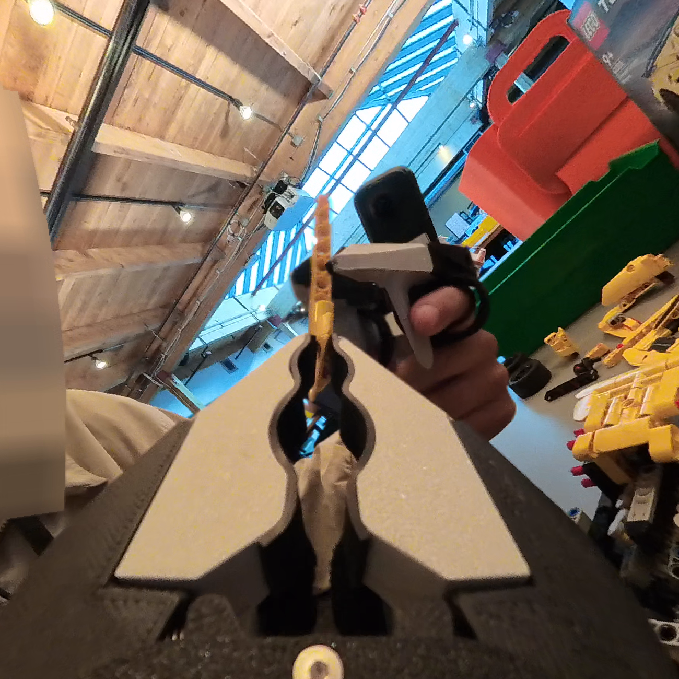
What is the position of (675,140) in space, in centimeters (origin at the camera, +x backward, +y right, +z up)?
(-48.2, 35.1, 20.2)

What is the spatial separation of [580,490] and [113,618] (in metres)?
0.31

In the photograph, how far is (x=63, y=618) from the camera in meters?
0.05

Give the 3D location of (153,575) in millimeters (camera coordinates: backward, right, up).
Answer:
(-60, -29, -36)

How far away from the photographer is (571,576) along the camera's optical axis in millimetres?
61

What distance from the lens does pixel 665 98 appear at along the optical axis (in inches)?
17.74

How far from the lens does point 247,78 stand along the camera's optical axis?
4333 mm

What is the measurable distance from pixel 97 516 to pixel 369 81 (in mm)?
5811

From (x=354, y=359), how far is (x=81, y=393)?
464mm

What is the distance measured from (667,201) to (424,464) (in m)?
0.57

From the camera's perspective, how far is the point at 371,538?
6.6 cm

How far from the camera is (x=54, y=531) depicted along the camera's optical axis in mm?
346

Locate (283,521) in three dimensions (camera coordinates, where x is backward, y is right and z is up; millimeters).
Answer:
(-69, -10, -32)

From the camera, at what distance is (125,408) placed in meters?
0.47

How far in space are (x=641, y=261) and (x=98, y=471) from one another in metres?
0.58

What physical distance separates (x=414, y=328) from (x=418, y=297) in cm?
2.0

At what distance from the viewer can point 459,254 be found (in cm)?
22.8

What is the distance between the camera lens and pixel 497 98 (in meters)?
0.73
